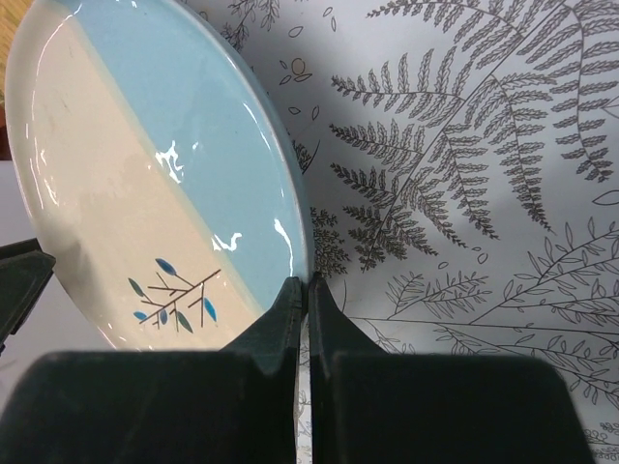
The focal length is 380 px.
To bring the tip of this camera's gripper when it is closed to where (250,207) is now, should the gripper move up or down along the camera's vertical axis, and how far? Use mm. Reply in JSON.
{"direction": "up", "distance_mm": 31}

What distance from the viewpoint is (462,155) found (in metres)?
0.141

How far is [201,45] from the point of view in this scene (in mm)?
133

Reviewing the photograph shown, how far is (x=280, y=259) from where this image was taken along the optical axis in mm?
151

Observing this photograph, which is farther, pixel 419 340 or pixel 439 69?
pixel 419 340

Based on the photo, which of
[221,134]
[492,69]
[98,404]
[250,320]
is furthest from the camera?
[250,320]

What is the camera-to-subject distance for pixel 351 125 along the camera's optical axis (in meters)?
0.164

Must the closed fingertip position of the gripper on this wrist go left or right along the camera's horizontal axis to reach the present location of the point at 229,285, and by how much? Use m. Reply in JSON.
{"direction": "left", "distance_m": 0.036}

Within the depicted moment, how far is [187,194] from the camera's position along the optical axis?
0.173 m

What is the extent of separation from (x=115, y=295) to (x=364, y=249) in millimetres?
158

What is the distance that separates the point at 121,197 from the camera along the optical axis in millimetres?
202

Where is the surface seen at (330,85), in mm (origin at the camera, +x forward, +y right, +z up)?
(163, 9, 65)

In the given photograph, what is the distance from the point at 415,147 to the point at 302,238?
60 millimetres

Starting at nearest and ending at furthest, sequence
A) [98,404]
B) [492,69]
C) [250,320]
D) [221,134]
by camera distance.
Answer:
1. [98,404]
2. [492,69]
3. [221,134]
4. [250,320]

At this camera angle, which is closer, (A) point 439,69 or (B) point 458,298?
(A) point 439,69

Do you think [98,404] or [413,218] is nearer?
[98,404]

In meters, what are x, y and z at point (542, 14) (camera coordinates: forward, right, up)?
(0.113, 0.070, 0.066)

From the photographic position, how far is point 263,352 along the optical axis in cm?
7.7

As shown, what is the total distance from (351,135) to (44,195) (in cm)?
19.2

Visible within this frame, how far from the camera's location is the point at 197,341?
20.8 centimetres

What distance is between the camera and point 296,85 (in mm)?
174

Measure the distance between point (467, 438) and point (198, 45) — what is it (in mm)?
144

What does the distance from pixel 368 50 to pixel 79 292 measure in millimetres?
222

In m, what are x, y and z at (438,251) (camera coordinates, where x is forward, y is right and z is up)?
(0.160, 0.054, -0.007)

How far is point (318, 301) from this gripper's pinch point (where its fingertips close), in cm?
3.7

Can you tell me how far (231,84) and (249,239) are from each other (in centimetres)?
6.1

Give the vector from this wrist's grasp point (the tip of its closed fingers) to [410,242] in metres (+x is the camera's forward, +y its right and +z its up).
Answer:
(0.017, 0.045, 0.017)
